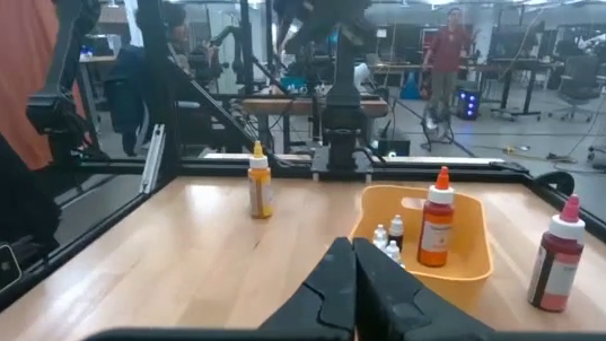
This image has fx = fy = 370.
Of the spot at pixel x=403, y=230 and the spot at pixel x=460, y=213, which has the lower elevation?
The spot at pixel x=403, y=230
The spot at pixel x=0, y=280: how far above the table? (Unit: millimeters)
About 26 millimetres
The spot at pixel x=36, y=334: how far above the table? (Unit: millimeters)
About 0 millimetres
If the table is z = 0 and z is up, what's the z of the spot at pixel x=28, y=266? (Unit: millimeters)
About 16 millimetres
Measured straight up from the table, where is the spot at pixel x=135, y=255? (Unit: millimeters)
About 0 millimetres
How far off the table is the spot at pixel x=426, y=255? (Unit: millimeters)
About 17 millimetres
